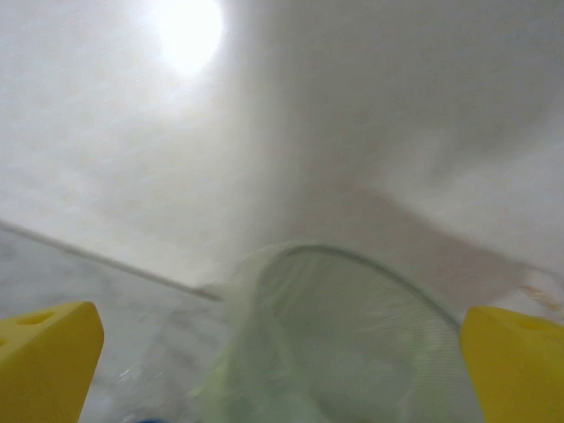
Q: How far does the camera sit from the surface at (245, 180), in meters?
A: Close to 0.550 meters.
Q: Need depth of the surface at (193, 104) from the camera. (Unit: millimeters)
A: About 493 millimeters from the camera.
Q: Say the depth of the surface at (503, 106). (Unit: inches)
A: About 20.0 inches.
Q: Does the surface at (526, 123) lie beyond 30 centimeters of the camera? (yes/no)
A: yes
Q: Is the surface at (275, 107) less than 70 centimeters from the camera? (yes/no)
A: yes
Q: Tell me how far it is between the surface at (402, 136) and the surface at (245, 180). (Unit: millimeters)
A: About 243 millimeters apart.
